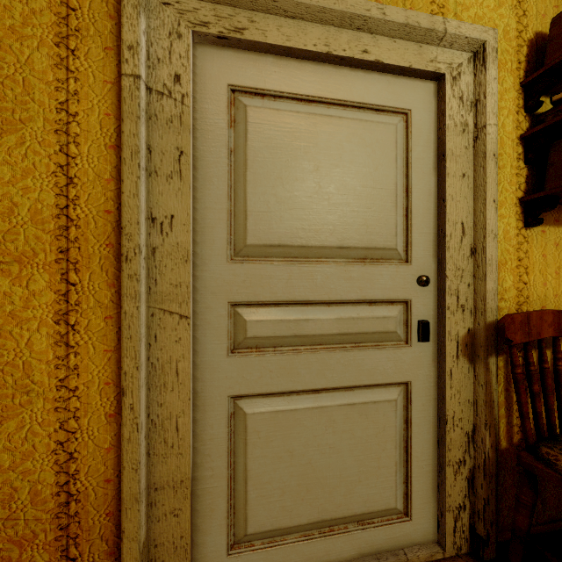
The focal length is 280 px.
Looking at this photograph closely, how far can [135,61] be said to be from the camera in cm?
95

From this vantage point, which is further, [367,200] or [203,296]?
[367,200]

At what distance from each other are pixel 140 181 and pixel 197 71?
515mm

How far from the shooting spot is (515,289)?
1.33 metres

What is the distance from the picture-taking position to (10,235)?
0.92 m

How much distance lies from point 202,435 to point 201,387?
0.19 meters

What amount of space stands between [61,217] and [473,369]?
5.81ft

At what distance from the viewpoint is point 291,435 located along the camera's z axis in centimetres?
117

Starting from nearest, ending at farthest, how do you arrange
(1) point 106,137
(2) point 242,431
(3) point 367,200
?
(1) point 106,137 → (2) point 242,431 → (3) point 367,200

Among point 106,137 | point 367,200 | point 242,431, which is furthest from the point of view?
point 367,200

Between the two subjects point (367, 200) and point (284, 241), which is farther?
point (367, 200)

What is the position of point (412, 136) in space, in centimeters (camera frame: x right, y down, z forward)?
(60, -66, 128)

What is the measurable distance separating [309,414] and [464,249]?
1.00 metres

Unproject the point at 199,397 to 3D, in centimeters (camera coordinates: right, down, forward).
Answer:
(-32, 45, 109)

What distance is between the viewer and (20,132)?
93cm

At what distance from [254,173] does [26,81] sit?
2.61 feet

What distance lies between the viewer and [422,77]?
1283mm

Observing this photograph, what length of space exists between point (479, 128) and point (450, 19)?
466mm

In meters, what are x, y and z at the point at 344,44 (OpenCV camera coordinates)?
(0.26, -0.98, 1.16)

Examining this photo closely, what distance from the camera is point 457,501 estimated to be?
4.16ft

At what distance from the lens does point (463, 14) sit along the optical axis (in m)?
1.28

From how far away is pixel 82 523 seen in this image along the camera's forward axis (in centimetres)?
97
